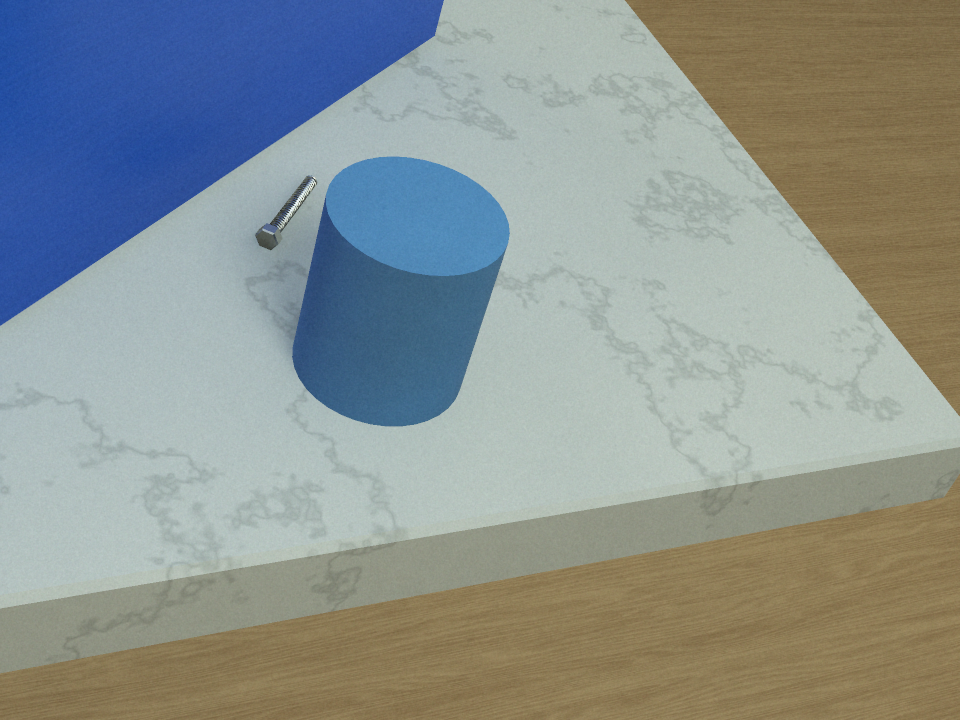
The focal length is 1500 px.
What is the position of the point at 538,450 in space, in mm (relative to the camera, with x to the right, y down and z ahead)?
(15, 23, 386)

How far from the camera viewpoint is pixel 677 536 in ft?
1.330

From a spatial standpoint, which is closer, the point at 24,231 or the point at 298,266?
the point at 24,231

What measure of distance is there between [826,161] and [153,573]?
1.599 m

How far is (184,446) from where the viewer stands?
0.358m

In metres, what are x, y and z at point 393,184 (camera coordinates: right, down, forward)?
(-0.021, -0.043, 0.368)

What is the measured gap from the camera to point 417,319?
355 mm

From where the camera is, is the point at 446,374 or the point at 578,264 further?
the point at 578,264

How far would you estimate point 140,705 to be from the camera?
3.459ft

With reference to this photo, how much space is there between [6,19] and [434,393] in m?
0.135

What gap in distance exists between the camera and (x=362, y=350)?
14.29 inches

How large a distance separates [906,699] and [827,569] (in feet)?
0.446

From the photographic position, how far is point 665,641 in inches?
47.75

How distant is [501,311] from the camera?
1.389 ft

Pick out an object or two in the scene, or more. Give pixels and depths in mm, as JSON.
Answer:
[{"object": "bolt", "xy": [274, 229], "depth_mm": 415}]

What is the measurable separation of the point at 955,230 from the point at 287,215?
1.495 m

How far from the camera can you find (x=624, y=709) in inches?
45.43

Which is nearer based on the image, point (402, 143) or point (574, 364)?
point (574, 364)
